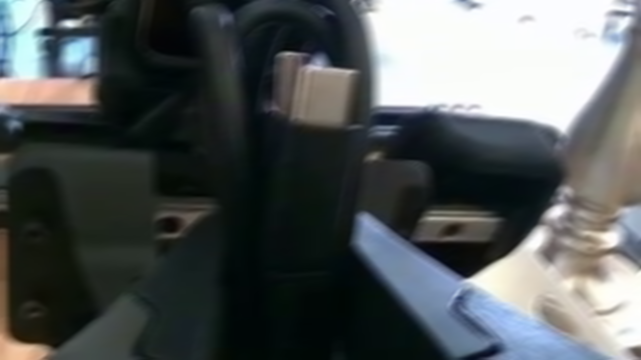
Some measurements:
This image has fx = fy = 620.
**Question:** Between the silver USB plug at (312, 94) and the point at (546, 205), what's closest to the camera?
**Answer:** the silver USB plug at (312, 94)

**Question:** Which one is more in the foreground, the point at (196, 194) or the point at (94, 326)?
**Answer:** the point at (94, 326)

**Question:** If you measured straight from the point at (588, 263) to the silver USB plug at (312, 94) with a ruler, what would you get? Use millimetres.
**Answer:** 401 millimeters

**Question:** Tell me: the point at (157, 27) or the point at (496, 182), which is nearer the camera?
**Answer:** the point at (157, 27)

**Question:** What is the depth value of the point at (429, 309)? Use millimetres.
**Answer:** 77 millimeters

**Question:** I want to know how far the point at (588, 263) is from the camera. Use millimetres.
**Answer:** 438 millimeters

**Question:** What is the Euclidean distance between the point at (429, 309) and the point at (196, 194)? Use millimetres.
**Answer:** 88 millimeters

